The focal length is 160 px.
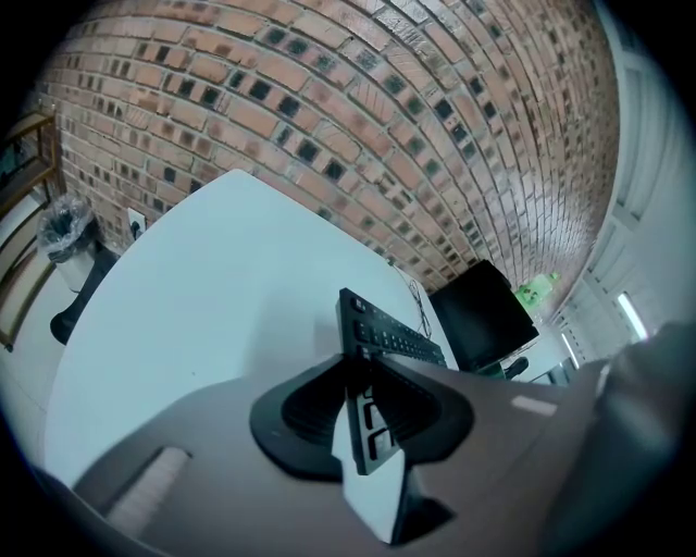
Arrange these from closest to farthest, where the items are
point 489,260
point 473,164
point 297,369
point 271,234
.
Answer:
point 297,369 < point 271,234 < point 473,164 < point 489,260

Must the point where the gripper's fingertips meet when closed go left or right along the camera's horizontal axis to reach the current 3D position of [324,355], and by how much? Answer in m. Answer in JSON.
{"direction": "left", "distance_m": 0.044}

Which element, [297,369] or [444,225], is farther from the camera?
[444,225]

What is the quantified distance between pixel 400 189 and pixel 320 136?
24.7 cm

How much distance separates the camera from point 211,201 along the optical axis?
0.211 m

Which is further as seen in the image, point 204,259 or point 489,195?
point 489,195

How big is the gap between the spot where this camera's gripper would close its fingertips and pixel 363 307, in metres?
0.036

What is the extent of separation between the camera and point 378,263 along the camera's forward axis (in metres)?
0.526

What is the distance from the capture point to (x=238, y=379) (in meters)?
0.124

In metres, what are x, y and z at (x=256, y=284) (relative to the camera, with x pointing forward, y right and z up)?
(0.198, -0.126, -0.010)

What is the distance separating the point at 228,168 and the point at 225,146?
2.16 inches

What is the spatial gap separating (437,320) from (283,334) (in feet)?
1.957

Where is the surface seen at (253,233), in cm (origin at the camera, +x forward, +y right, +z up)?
(24.4, -16.2, 7.2)

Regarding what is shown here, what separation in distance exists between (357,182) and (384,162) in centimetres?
8.5

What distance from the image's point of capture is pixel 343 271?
358 mm

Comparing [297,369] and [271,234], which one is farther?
[271,234]

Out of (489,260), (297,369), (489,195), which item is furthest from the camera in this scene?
(489,260)

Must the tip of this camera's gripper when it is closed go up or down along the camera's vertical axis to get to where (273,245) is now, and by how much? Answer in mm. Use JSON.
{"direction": "up", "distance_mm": 107}

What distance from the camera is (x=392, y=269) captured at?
1.897 feet

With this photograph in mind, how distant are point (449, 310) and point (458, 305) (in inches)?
1.89

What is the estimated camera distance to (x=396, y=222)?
48.9 centimetres

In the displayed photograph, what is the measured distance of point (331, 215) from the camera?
451mm

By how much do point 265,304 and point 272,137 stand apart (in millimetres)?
367

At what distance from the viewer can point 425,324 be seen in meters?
0.483

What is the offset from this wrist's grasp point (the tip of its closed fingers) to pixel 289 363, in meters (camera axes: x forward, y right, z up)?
(0.058, -0.079, -0.046)

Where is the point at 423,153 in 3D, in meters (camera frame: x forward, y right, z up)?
(0.342, 0.183, 0.314)

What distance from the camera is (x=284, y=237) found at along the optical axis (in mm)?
291
